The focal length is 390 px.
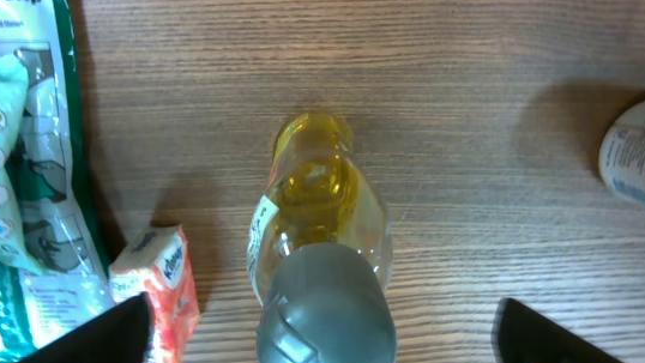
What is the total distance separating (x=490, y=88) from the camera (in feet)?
0.750

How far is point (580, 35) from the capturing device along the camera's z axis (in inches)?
8.70

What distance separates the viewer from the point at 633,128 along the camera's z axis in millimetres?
220

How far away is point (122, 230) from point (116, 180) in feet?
0.111

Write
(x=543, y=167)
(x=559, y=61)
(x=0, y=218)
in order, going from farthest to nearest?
(x=543, y=167) > (x=559, y=61) > (x=0, y=218)

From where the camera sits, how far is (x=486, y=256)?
10.46 inches

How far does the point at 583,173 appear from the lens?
249 millimetres

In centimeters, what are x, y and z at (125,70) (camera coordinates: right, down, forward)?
(-11.1, -6.3, 21.6)

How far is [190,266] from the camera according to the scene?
0.250 metres

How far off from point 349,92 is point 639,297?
263 millimetres

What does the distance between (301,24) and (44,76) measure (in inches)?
5.40

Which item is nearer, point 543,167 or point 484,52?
point 484,52

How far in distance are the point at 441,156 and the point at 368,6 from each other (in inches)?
3.89

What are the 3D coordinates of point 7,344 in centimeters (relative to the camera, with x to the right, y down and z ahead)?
(-20.6, 10.7, 25.4)

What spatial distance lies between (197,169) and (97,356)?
0.171 meters

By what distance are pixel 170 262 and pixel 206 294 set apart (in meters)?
0.059

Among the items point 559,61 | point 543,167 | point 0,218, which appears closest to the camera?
point 0,218

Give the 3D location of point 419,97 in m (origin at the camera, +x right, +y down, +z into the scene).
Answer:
(0.057, -0.050, 0.229)

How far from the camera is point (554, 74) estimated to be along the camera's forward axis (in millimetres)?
228

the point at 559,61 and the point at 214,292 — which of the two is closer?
the point at 559,61

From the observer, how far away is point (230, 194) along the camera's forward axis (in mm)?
243

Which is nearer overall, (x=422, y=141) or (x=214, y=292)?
(x=422, y=141)

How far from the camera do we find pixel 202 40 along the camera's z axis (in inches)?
8.39
